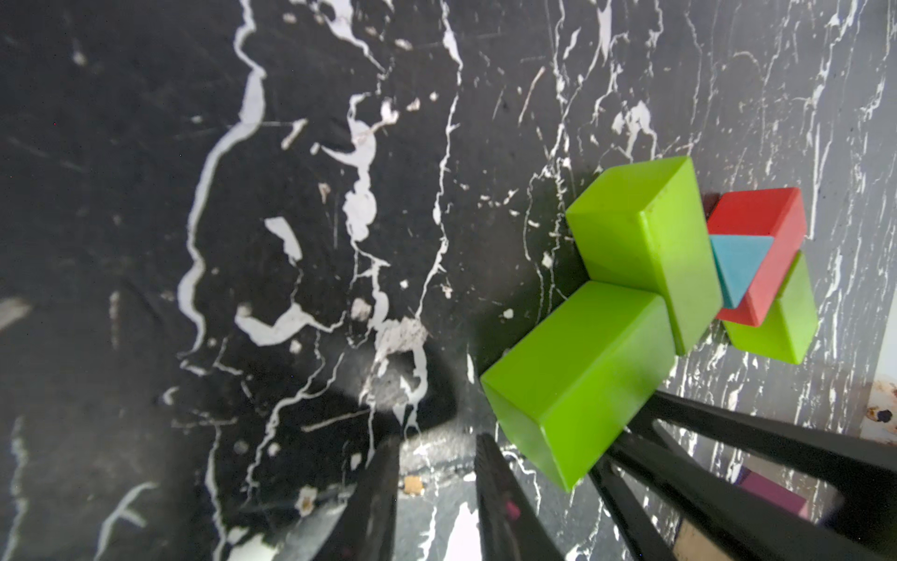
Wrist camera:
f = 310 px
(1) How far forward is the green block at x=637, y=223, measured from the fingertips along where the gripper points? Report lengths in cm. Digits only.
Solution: 2.8
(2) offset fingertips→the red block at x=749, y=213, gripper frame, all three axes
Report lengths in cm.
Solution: 14.9 to the right, 4.5 up and 8.4 forward
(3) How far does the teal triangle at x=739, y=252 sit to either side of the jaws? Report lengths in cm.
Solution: 11.7 to the right
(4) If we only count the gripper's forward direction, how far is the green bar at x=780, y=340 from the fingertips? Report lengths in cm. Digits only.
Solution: 6.6
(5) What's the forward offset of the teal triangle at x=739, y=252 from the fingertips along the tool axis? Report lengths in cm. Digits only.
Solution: 4.9
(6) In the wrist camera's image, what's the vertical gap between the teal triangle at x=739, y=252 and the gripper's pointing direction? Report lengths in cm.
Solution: 4.1 up
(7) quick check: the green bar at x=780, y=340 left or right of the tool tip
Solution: right
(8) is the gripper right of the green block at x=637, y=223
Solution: No.
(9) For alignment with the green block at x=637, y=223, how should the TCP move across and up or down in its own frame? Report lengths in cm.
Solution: 5.9 to the right and 5.9 up
